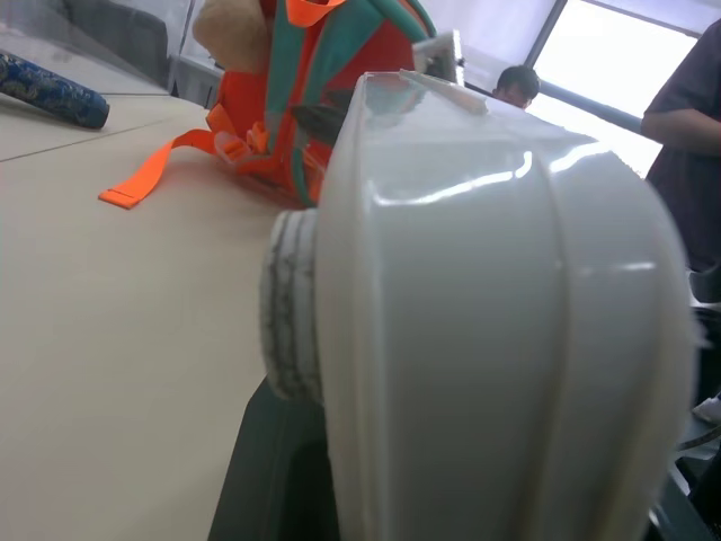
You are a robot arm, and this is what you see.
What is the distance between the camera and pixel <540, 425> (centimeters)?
5.0
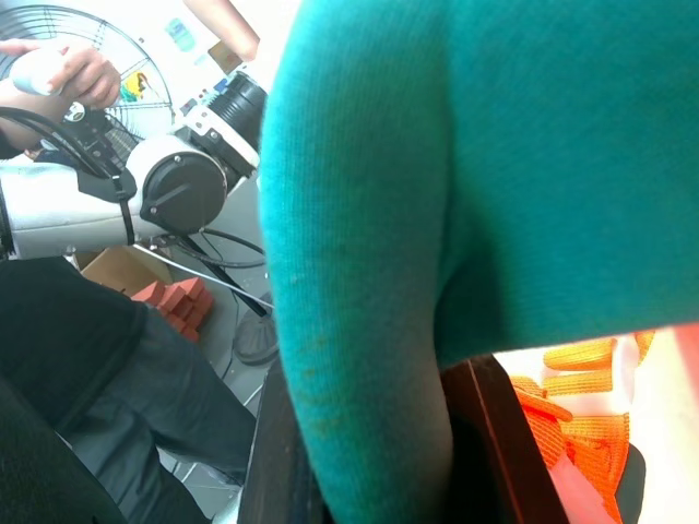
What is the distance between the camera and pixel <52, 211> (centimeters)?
29.7
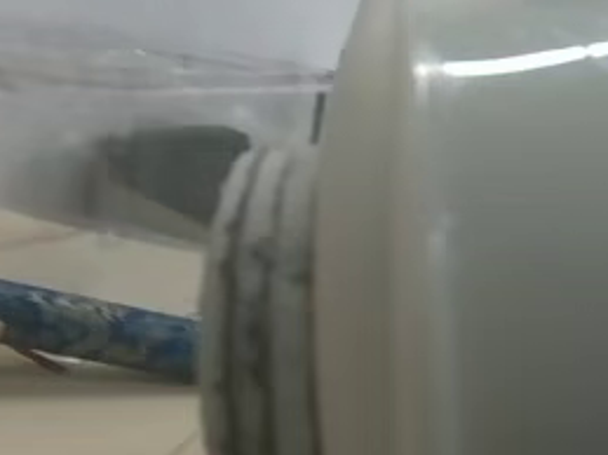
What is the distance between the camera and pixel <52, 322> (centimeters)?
51.2
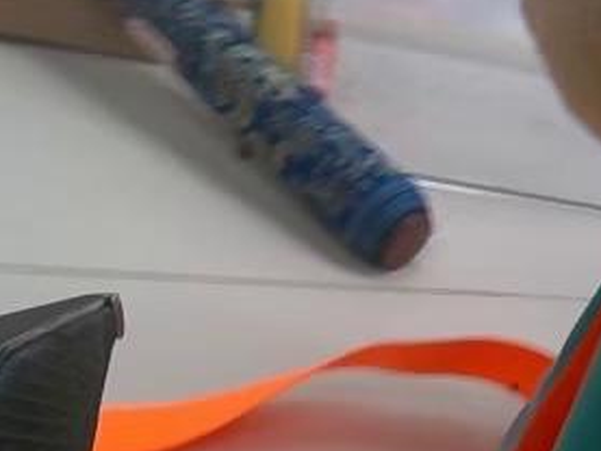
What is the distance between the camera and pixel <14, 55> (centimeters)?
39.7
